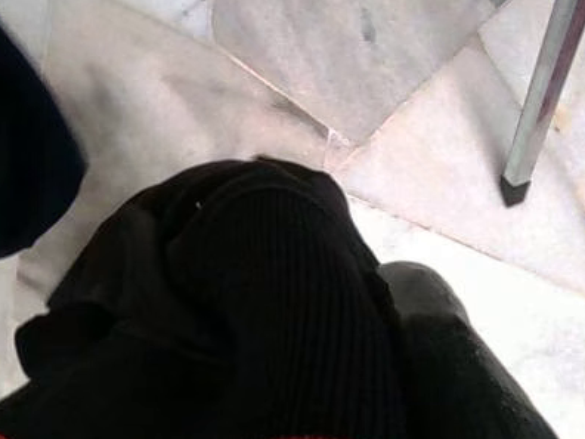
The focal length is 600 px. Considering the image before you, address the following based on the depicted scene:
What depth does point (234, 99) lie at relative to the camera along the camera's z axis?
662 mm

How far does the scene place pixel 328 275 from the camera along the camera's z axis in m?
0.072

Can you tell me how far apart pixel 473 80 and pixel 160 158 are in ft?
1.176

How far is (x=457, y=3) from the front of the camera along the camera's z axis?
2.297 feet

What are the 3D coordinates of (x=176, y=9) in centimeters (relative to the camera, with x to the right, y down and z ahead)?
(-12.6, -22.6, 66.4)

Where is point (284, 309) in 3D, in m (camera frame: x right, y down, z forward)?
(-0.001, 0.010, 0.067)

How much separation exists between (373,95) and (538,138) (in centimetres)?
17.7

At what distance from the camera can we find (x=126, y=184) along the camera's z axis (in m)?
0.641

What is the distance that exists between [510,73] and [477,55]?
42 millimetres

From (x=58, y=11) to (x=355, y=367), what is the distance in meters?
0.685

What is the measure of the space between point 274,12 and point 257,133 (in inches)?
5.32

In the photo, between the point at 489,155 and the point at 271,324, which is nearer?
the point at 271,324

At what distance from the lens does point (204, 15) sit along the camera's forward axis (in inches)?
26.24

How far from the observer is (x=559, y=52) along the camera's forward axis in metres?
0.529

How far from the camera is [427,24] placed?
694mm

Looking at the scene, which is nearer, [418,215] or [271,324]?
[271,324]

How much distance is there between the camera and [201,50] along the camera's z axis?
663 millimetres

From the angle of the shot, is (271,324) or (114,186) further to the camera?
(114,186)

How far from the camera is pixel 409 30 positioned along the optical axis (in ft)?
2.266

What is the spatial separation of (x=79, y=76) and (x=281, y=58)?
0.718 ft

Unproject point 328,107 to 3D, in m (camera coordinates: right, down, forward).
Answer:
(0.039, -0.122, 0.672)
